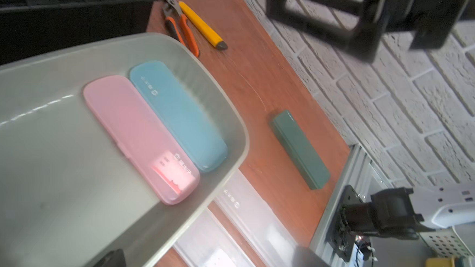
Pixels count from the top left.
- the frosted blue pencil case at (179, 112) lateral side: Left
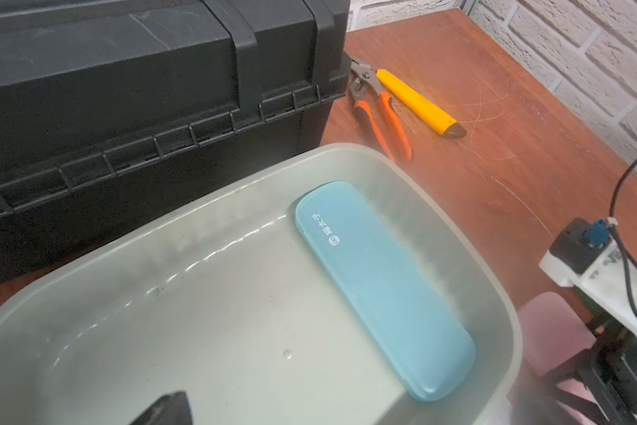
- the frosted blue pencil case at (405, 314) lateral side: Right
